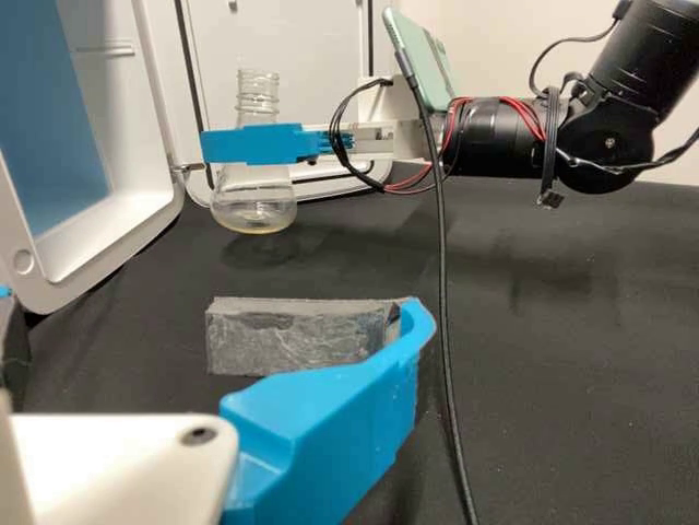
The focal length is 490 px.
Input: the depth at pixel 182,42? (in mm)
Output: Around 530mm
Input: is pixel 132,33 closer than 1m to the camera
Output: Yes
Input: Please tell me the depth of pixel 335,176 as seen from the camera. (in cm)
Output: Around 63.5cm
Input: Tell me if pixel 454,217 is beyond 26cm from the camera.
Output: Yes
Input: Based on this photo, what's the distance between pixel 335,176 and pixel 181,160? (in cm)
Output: Around 18.9cm
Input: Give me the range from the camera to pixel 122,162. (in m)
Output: Around 0.573m
